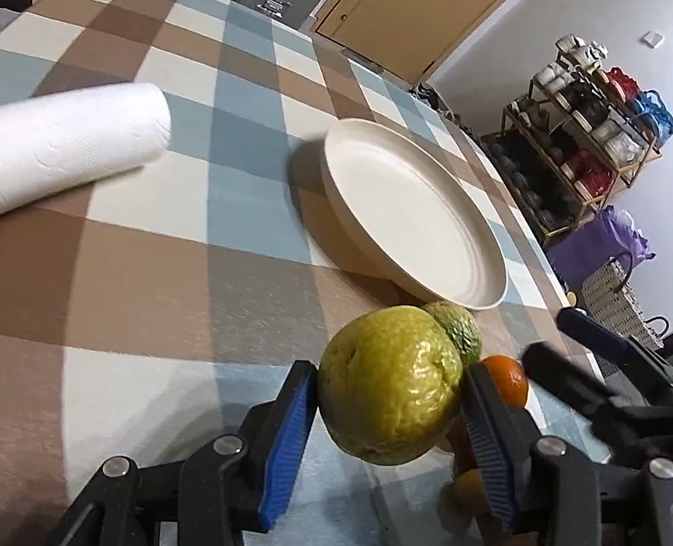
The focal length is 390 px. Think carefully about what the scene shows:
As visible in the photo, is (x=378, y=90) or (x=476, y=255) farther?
(x=378, y=90)

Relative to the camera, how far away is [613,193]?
4.519 ft

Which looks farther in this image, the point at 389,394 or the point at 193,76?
the point at 193,76

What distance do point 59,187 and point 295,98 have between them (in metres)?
0.25

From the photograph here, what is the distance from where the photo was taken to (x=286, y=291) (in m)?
0.20

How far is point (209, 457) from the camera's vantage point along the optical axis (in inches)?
2.91

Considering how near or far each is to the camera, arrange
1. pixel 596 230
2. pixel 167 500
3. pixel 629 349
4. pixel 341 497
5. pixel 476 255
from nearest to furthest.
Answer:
pixel 167 500 < pixel 341 497 < pixel 629 349 < pixel 476 255 < pixel 596 230

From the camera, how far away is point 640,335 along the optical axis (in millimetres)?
902

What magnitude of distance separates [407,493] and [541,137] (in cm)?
176.4

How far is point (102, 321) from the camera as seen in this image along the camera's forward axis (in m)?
0.14

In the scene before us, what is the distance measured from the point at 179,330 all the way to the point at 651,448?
0.20 meters

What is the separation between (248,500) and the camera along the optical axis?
0.07 metres

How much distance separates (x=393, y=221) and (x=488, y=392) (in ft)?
0.71

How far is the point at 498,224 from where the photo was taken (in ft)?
1.53

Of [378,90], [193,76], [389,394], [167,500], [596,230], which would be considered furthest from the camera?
[596,230]

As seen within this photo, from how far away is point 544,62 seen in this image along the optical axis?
1.78 meters

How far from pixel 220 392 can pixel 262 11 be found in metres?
1.71

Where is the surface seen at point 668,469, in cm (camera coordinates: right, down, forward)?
(6.9, 4.4, 5.2)

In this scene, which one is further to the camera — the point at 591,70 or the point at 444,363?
the point at 591,70

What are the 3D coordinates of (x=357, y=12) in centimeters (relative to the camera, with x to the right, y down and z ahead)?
(7.1, -155.0, 194.2)

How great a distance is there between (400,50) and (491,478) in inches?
104.61

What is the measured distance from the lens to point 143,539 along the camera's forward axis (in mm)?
58

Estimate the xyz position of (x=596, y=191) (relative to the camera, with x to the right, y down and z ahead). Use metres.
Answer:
(1.072, -0.347, 1.327)
